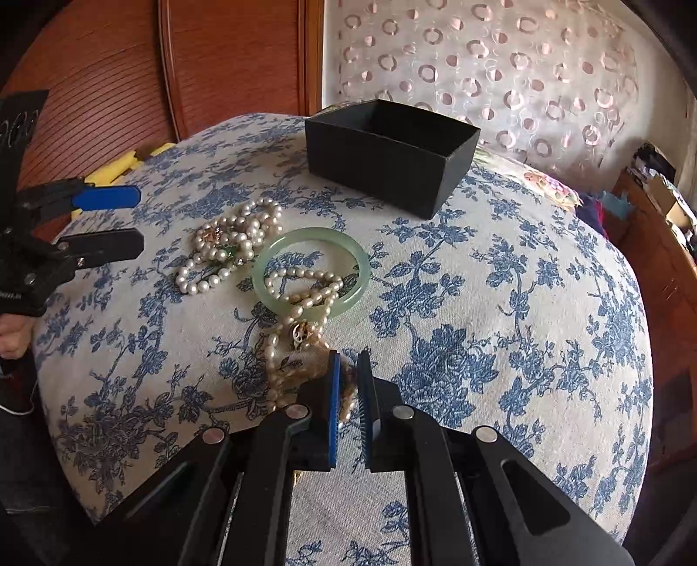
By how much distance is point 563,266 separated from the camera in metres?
0.180

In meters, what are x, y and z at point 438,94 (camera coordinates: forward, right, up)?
(1.480, 0.672, 1.462)

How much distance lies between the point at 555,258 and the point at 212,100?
1106mm

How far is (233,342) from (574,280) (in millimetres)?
266

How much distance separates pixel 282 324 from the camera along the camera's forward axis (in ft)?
0.462

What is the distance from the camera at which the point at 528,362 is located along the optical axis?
0.130 metres

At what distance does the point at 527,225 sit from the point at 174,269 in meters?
0.305

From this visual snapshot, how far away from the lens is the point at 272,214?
19.4 cm

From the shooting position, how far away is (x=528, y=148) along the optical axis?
140.2cm

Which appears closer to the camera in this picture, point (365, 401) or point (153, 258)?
point (365, 401)

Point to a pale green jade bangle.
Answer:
(312, 269)

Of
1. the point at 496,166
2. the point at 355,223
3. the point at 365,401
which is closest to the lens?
the point at 365,401

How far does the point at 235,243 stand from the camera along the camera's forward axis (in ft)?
0.548

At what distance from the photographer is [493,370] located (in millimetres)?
128

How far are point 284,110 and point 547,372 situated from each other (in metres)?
1.394

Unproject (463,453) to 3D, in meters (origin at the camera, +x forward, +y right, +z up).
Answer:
(0.066, 0.036, -0.049)

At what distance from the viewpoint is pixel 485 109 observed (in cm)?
138.6

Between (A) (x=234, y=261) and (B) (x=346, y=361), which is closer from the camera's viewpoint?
(B) (x=346, y=361)
